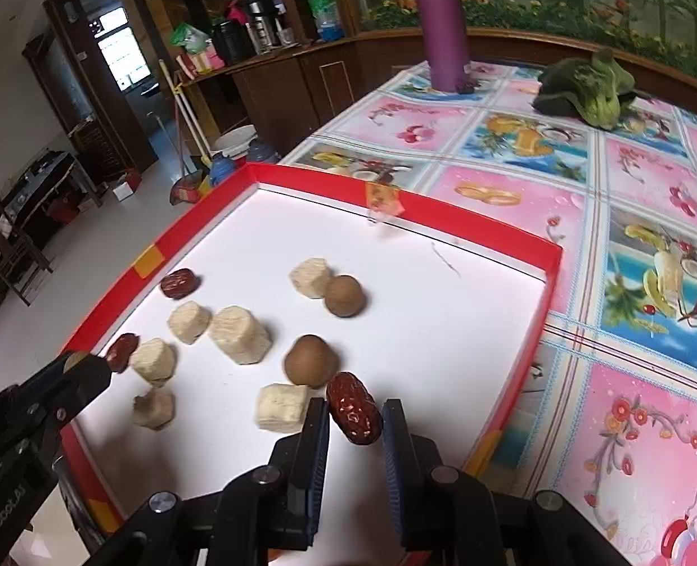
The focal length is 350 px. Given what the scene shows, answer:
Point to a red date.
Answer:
(355, 408)

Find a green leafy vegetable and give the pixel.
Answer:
(593,91)

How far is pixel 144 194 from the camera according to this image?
247.5 centimetres

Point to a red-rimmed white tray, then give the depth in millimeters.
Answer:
(416, 203), 212 millimeters

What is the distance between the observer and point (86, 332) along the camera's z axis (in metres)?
0.204

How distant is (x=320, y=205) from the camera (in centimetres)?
26.4

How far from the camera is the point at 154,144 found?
3.206 metres

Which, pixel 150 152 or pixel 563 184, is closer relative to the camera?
pixel 563 184

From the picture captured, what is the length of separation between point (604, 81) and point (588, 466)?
14.93 inches

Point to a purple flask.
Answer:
(441, 18)

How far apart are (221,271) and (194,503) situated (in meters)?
0.192

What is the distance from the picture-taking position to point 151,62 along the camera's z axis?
60.66 inches

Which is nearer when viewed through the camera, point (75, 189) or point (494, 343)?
point (494, 343)

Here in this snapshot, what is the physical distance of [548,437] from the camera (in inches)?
4.99

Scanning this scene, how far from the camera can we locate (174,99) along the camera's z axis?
163.5 cm

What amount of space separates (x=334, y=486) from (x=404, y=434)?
0.064 meters

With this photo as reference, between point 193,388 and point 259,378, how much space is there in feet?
0.142

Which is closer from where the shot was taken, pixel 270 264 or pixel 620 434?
pixel 620 434

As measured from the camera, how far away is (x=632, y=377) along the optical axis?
0.426 ft

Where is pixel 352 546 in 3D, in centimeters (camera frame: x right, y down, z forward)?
(0.1, 10.7, 11.1)

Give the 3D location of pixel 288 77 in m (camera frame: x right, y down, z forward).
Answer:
(-0.249, -0.866, 1.255)
